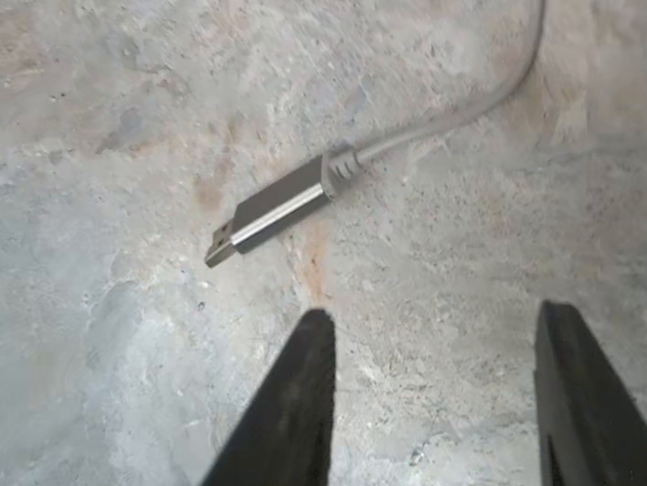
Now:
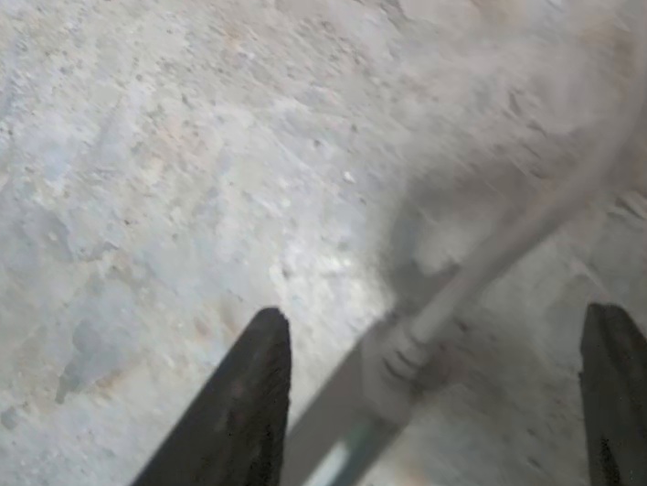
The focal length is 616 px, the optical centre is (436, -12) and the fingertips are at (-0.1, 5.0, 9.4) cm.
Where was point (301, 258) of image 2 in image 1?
[288, 102]
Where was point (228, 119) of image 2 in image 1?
[268, 14]
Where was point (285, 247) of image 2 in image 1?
[280, 94]
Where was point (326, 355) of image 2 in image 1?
[288, 159]
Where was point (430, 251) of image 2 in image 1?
[364, 116]
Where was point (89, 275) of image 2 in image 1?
[145, 81]
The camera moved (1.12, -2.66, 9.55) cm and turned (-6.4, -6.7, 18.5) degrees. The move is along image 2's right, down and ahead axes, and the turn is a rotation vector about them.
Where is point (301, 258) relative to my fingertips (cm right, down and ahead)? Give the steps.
In image 1: (288, 102)
Lens distortion: small
With the camera's turn undone = (288, 102) rotated by (6.4, 6.7, -18.5) degrees = (394, 60)
Parallax in y = 60 - 258 = -198 px
Pixels from centre = 60 - (-12) = 72 px
Depth = (focal length · move down - pixels from centre · move ahead) / parallax = (616 · (-2.66) - 72 · 9.55) / (-198) = (-1638.56 - 687.6) / (-198) = -2326.16 / (-198) = 11.7 cm
Right of the camera ≈ -2.6 cm
Down from the camera ≈ 4.8 cm
From the fingertips = (right, down, depth) - fingertips = (-2.6, 4.8, 11.7) - (-0.1, 5.0, 9.4) = (-2.5, -0.2, 2.3) cm
Between the fingers? no
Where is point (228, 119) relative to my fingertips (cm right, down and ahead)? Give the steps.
In image 1: (268, 14)
Lens distortion: small
With the camera's turn undone = (268, 14) rotated by (6.4, 6.7, -18.5) degrees = (348, -14)
Parallax in y = -14 - 119 = -133 px
Pixels from centre = -14 - (-12) = -2 px
Depth = (focal length · move down - pixels from centre · move ahead) / parallax = (616 · (-2.66) - (-2) · 9.55) / (-133) = (-1638.56 - (-19.1)) / (-133) = -1619.46 / (-133) = 12.2 cm
Right of the camera ≈ -4.1 cm
Down from the camera ≈ 2.4 cm
From the fingertips = (right, down, depth) - fingertips = (-4.1, 2.4, 12.2) - (-0.1, 5.0, 9.4) = (-4.0, -2.6, 2.8) cm
Between the fingers? no
